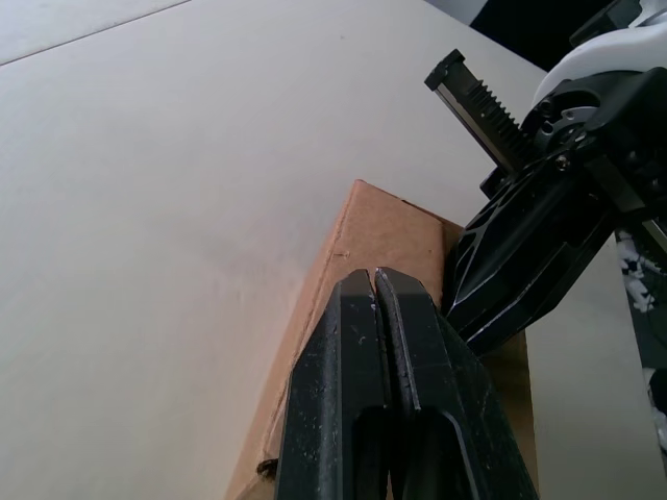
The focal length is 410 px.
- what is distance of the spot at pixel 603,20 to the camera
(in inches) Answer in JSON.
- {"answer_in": 5.4}
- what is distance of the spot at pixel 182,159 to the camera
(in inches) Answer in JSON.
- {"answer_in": 7.8}
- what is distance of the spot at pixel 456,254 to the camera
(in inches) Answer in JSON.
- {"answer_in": 4.8}
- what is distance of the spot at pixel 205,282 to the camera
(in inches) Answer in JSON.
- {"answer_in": 6.5}
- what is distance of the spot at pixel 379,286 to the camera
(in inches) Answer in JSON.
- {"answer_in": 3.3}
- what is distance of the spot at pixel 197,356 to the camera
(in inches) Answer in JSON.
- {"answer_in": 5.7}
